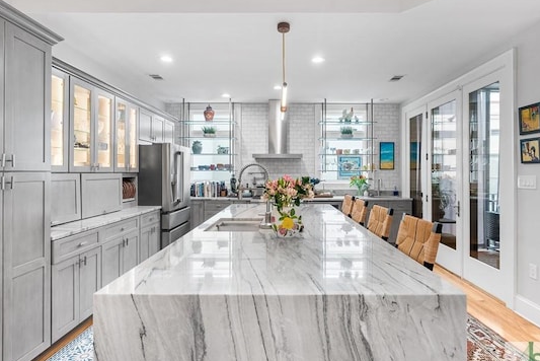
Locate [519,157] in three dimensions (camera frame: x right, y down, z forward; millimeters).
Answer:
(2328, -214, 3048)

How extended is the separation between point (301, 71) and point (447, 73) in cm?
193

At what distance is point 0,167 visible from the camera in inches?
82.2

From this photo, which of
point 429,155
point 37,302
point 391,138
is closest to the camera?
point 37,302

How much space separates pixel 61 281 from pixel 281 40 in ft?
9.16

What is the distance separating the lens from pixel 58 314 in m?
2.64

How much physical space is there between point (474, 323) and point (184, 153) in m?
4.28

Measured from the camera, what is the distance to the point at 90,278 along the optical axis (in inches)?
121

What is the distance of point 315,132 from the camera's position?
6.40 metres

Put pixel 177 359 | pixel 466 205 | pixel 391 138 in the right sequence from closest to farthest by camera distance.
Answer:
pixel 177 359 → pixel 466 205 → pixel 391 138

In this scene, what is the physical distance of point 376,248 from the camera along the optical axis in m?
1.79

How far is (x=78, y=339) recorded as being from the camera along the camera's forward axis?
2792 millimetres

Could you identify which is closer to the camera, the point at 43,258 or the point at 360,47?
the point at 43,258

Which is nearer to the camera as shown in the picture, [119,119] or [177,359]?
[177,359]

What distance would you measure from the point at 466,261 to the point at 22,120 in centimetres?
458

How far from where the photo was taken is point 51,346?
2.64m

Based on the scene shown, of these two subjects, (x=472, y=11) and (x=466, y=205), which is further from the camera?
(x=466, y=205)

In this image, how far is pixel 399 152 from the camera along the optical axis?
20.9 feet

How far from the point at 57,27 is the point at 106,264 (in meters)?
2.22

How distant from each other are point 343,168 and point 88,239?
4609 millimetres

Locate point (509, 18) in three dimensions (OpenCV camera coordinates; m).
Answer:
(2.02, -1.37, 2.72)

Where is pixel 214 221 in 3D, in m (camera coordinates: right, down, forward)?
(-0.46, 0.34, 2.85)

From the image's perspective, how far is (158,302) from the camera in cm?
120
